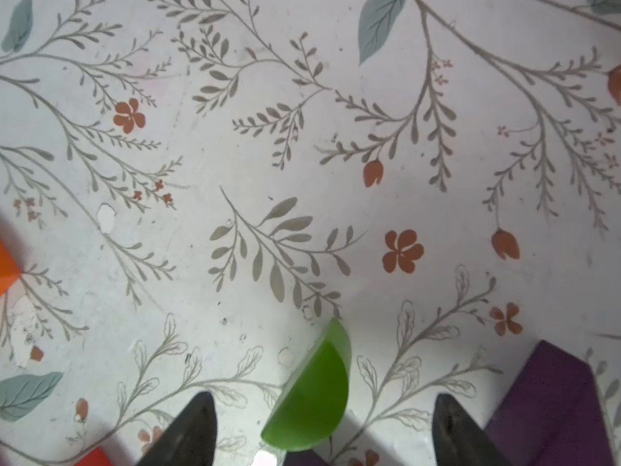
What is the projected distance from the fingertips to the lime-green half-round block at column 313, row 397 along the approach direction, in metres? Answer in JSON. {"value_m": 0.012}
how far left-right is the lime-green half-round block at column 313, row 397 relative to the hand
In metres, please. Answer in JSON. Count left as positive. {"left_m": 0.004}
